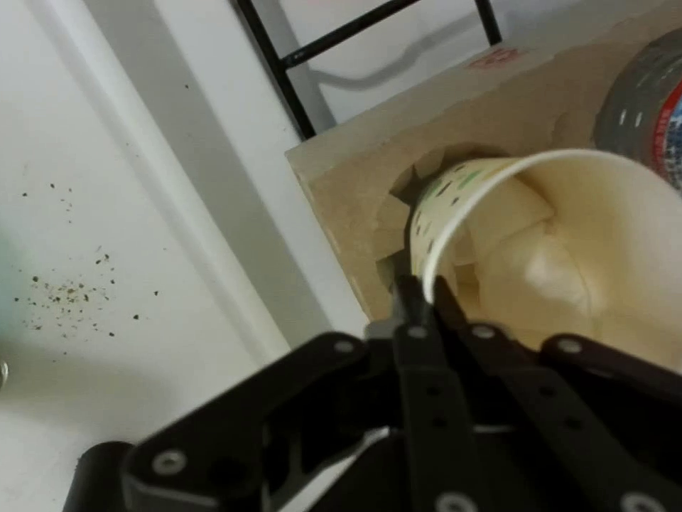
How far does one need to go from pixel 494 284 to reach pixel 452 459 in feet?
0.474

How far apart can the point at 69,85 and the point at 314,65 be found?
0.464 feet

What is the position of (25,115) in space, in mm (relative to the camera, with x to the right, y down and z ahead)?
(-145, -65, 235)

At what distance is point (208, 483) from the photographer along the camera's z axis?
84mm

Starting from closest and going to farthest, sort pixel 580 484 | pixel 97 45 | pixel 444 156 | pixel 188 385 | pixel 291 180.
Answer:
pixel 580 484 → pixel 444 156 → pixel 97 45 → pixel 188 385 → pixel 291 180

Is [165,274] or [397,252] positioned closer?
[397,252]

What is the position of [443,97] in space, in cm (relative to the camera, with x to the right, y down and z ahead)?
(4.4, -6.9, 22.9)

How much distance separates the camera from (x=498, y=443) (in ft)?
0.307

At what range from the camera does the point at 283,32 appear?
0.305 metres

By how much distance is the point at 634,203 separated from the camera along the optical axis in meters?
0.173

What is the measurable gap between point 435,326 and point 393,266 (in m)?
0.092

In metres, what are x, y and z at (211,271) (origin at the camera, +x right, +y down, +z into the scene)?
(-0.070, 0.008, 0.278)

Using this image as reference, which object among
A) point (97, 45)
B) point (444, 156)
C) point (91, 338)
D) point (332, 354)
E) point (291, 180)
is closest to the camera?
point (332, 354)

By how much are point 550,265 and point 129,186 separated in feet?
0.646

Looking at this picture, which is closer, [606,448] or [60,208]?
[606,448]

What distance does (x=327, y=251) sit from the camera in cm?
32.9

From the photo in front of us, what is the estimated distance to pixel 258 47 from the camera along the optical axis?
289mm

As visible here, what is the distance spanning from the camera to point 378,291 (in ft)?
0.751

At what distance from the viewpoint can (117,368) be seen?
0.914 feet

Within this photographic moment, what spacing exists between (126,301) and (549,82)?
0.226 meters

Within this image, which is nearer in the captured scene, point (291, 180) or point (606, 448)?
point (606, 448)

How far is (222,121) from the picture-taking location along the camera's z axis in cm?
29.3

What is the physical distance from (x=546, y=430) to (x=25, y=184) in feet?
0.815
